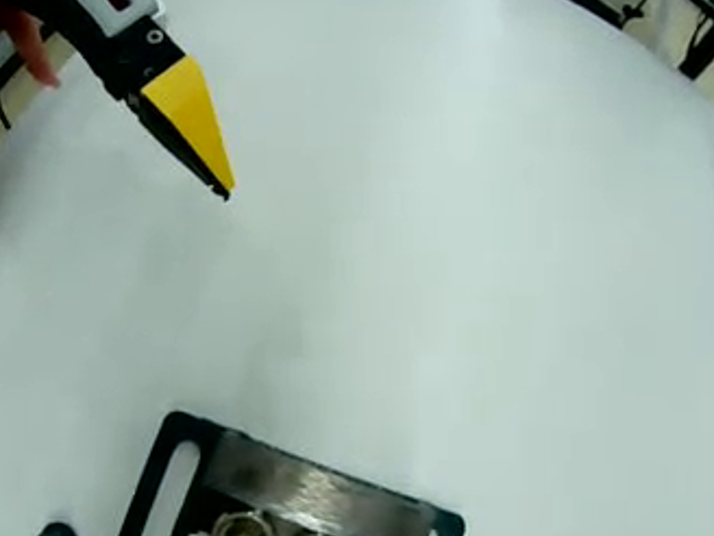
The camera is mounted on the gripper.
closer to camera (point (364,336) vs point (595,81)) - point (364,336)
d(point (525,177), point (364,336)) - 5.8 in
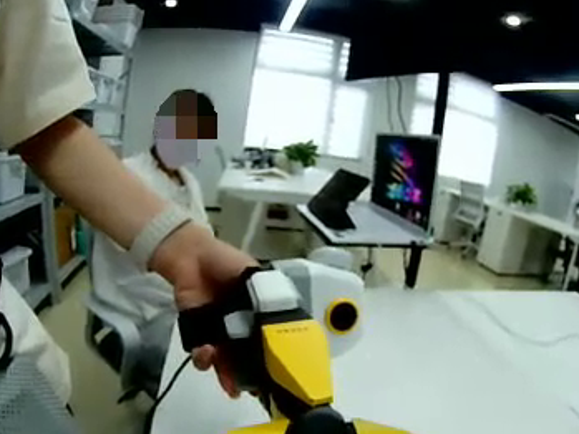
d(point (166,75), point (146,62)) - 13.6 in
